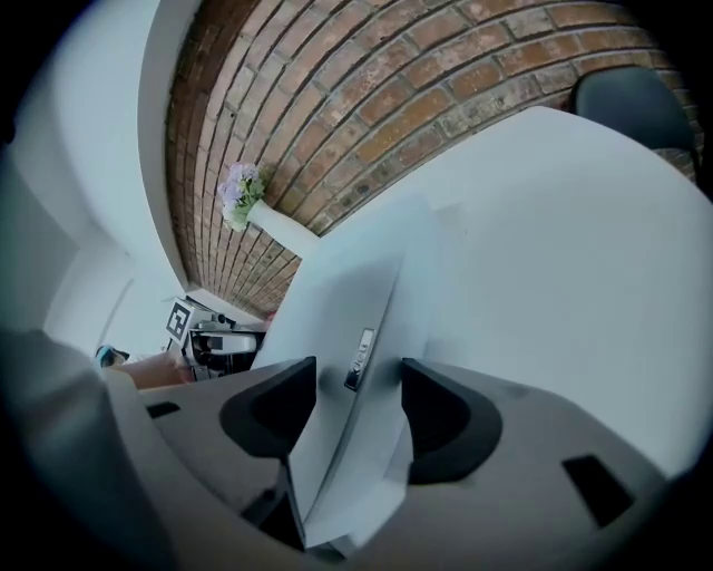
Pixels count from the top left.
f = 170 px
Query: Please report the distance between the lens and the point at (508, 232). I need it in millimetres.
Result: It's 133 mm away.
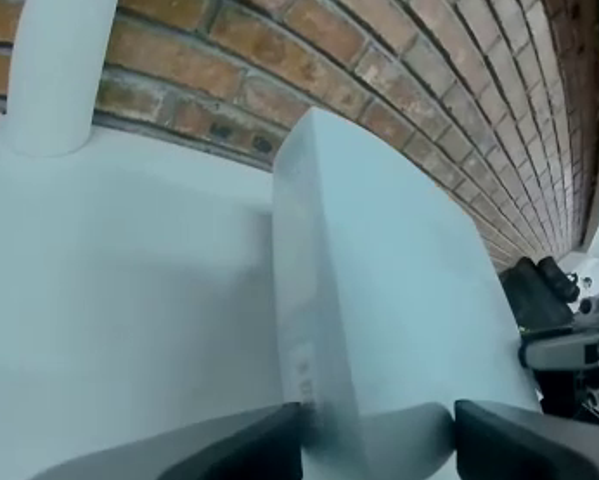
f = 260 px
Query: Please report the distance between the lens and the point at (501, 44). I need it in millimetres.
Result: It's 331 mm away.
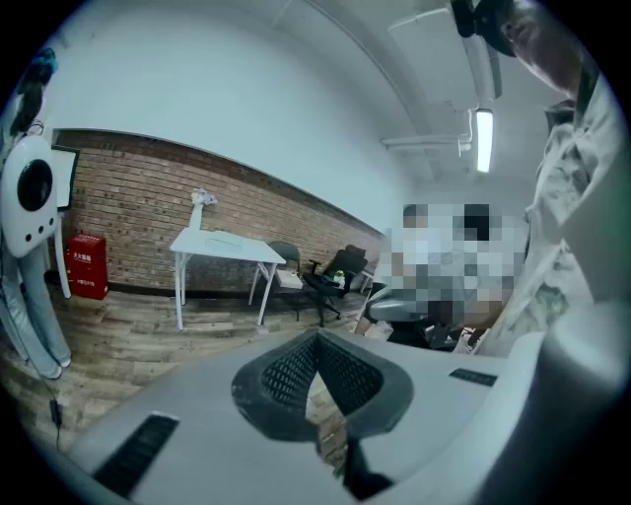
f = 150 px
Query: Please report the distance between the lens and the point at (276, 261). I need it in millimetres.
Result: It's 1208 mm away.
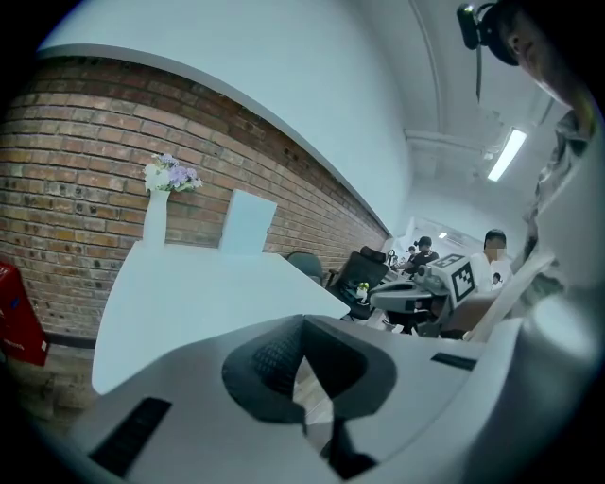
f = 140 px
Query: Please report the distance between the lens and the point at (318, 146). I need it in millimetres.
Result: It's 728 mm away.
